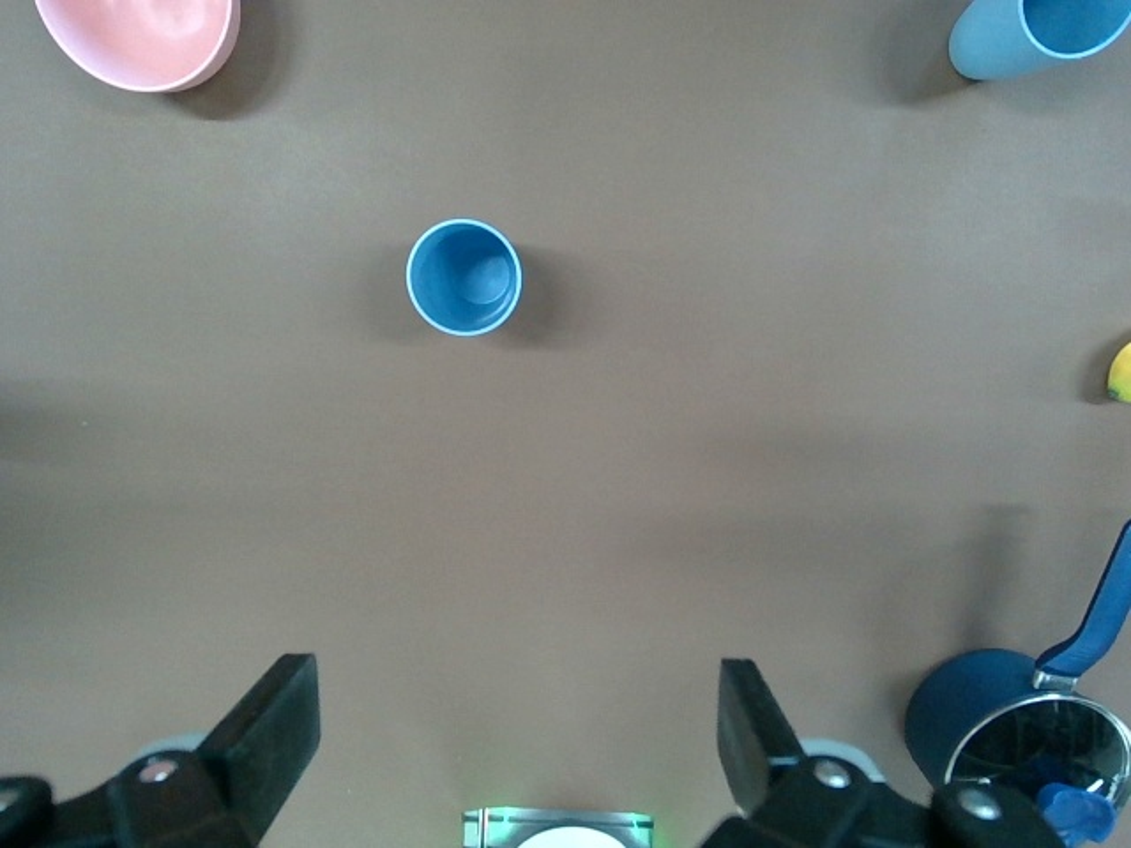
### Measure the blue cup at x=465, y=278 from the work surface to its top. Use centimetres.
9.4 cm

